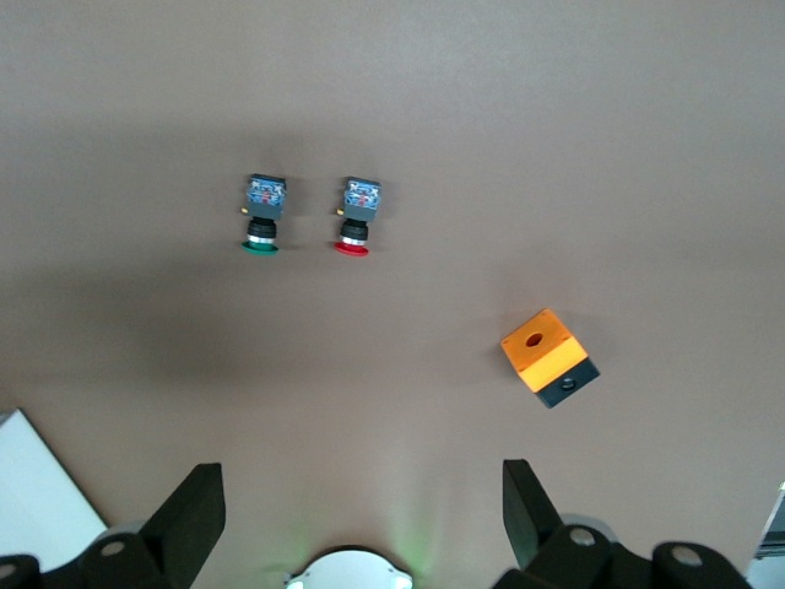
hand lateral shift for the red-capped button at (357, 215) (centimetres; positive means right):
-2.5
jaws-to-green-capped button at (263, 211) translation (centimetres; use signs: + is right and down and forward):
-11.9, -10.8, 32.8
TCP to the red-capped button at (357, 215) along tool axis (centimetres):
33.7
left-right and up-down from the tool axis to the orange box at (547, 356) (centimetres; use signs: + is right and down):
17.9, 4.6
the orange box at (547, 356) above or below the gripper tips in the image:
above
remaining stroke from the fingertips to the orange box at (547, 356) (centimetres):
34.5
